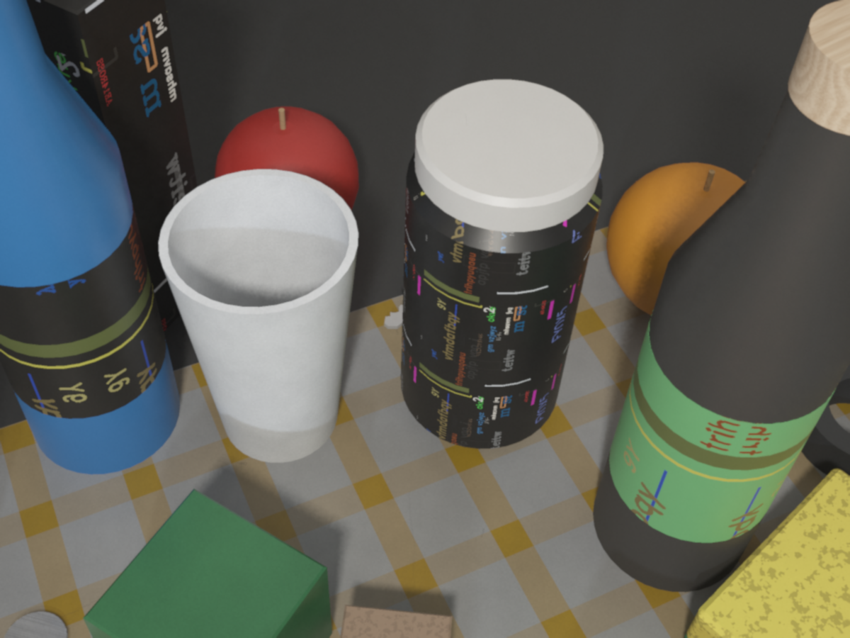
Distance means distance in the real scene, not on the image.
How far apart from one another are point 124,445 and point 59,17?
0.537ft

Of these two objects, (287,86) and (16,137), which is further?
(287,86)

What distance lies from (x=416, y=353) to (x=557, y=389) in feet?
0.213

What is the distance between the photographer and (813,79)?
255mm

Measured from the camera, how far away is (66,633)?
0.395 meters

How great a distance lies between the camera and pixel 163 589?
0.350m

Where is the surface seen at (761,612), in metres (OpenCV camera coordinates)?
(0.117, 0.102, 0.380)

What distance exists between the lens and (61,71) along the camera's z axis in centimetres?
37.9

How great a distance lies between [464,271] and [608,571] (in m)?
0.137

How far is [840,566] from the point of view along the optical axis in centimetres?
39.2

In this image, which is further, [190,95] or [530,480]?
[190,95]

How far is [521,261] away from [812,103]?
12.0 cm

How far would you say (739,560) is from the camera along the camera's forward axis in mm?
422

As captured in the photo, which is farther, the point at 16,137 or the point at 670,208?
the point at 670,208

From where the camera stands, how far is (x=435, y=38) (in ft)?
2.046

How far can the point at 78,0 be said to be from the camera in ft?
1.165

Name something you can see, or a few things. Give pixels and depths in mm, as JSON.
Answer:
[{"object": "bottle", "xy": [740, 343], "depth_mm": 305}]

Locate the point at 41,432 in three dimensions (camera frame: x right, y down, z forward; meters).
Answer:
(-0.148, 0.044, 0.423)
